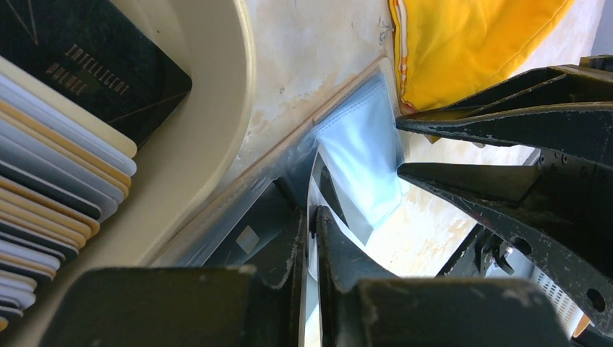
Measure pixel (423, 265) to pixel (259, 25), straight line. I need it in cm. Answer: approx. 26.5 cm
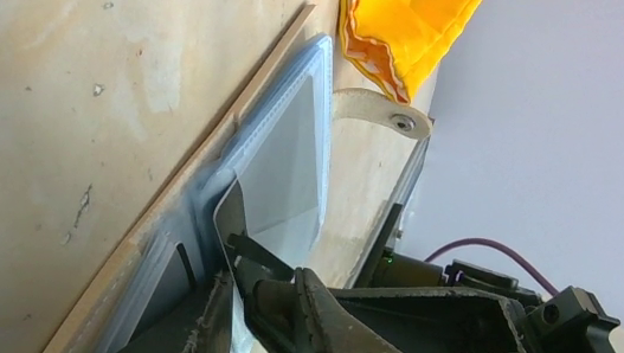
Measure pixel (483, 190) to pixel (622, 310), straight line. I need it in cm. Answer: approx. 27.3 cm
